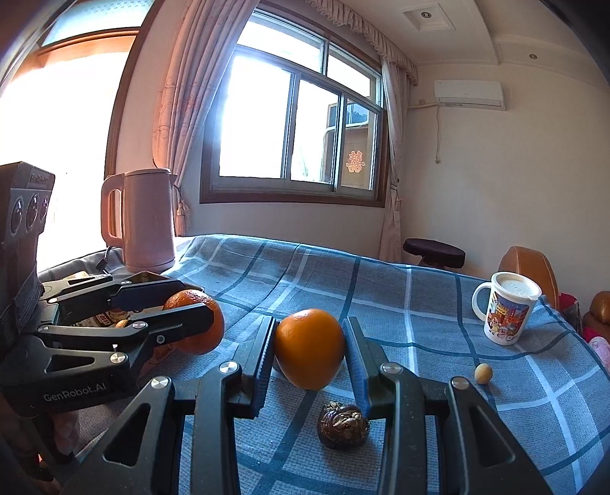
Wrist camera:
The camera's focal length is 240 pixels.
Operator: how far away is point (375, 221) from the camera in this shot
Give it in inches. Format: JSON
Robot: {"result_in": 91.1}
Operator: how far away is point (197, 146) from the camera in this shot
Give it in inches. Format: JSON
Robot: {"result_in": 41.1}
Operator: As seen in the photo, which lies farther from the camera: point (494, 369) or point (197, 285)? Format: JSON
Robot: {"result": "point (197, 285)"}
